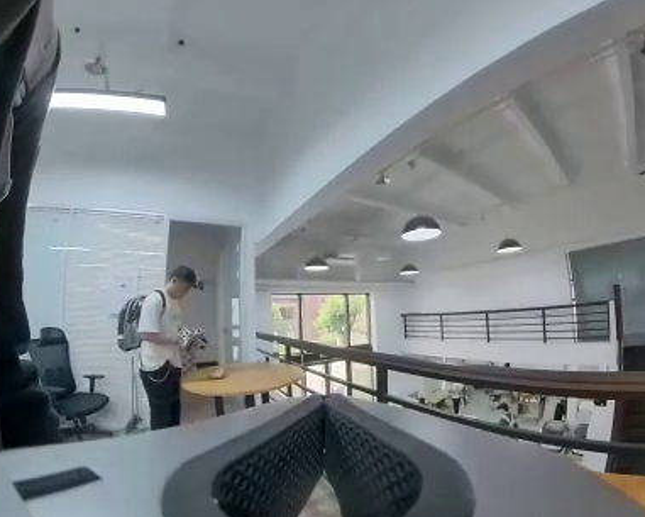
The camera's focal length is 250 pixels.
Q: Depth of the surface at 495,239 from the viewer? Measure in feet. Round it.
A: ~16 feet.
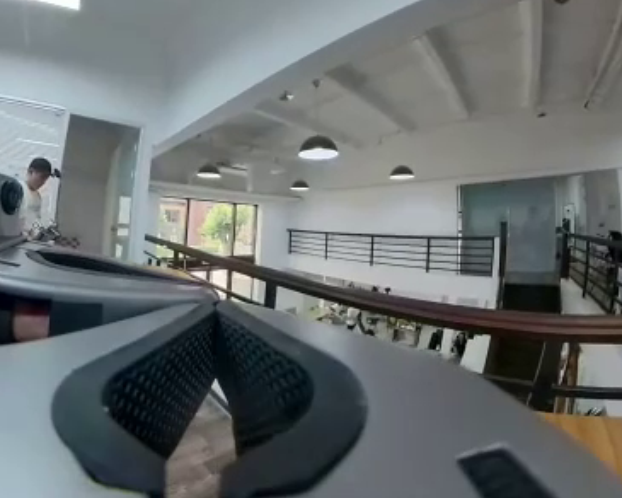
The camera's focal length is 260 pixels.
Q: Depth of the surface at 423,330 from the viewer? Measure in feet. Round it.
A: ~22 feet.
